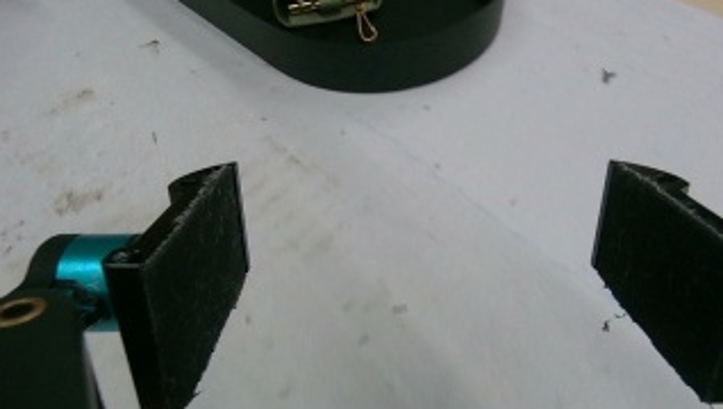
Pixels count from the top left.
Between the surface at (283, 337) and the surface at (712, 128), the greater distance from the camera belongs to the surface at (712, 128).
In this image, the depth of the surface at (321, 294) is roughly 19 centimetres.
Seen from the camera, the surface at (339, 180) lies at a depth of 22 centimetres.
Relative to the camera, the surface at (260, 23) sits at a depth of 26 centimetres.
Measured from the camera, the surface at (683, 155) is 22 centimetres away.
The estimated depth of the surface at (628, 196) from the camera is 9 centimetres.
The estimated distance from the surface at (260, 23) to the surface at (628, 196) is 21 centimetres.
